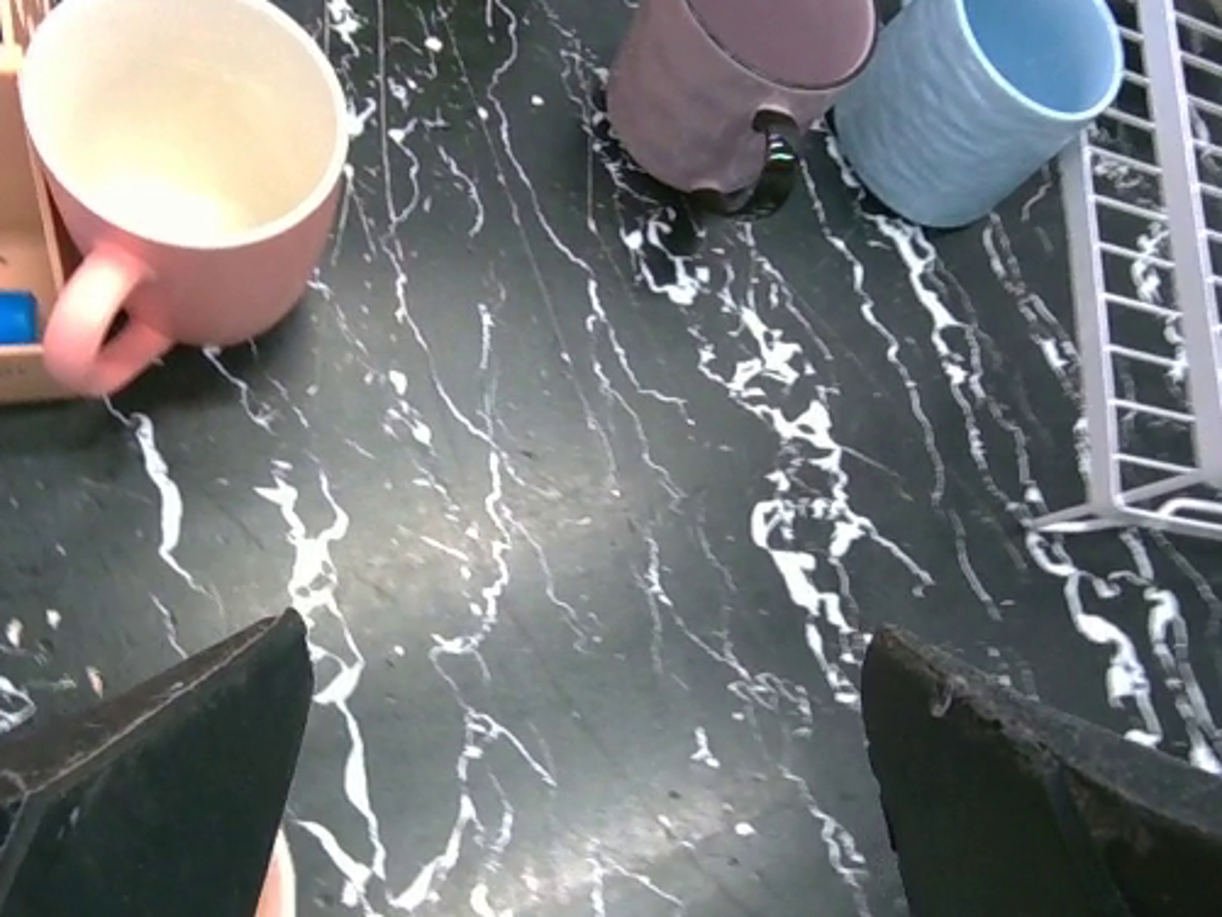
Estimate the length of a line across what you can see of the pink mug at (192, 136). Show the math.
Real size ~ 8.6 cm
Edge pixels: (88, 249), (295, 25)
Size in the image = sqrt((295 - 88)**2 + (249 - 25)**2) = 305 px
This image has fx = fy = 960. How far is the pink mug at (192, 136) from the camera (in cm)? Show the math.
Distance = focal length * real size / size in the image = 960 * 8.6 / 305 = 27.1 cm
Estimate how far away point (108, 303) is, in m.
0.25
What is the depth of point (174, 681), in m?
0.11
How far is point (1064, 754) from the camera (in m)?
0.09
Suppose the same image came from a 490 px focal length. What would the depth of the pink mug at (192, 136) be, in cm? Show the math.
Distance = focal length * real size / size in the image = 490 * 8.6 / 305 = 13.8 cm
